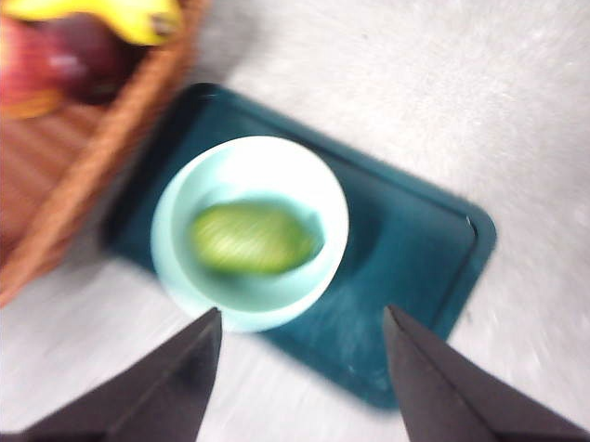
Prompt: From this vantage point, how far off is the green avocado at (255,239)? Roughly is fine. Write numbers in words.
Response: twenty-six centimetres

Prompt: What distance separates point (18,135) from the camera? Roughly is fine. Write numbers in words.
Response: thirty-six centimetres

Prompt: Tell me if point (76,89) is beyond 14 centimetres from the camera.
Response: yes

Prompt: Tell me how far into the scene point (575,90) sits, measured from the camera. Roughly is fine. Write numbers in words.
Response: thirty centimetres

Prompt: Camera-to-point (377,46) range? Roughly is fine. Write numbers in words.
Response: thirty-three centimetres

